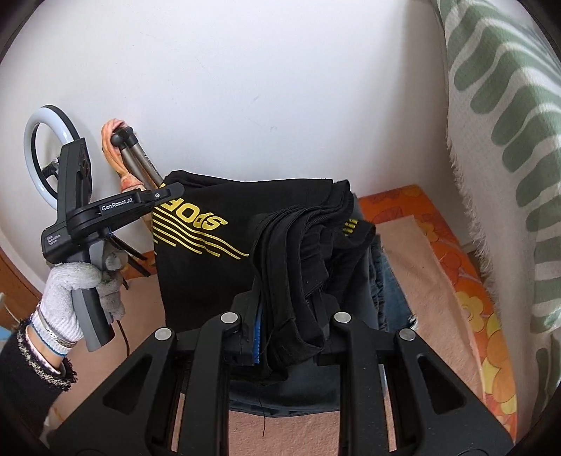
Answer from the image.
**Question:** Please tell me whether point (x=363, y=54) or point (x=269, y=141) is farther from the camera.
**Answer:** point (x=269, y=141)

**Question:** Is distance camera to the peach cloth at (x=414, y=267) smaller than 70 centimetres? Write 1 for yes and 0 for no.
**Answer:** 1

**Question:** What is the Euclidean distance between point (x=191, y=75) and point (x=340, y=53)? Use centimeters. Just the number.
**Answer:** 22.5

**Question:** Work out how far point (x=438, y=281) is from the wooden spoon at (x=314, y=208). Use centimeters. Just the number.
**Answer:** wooden spoon not visible

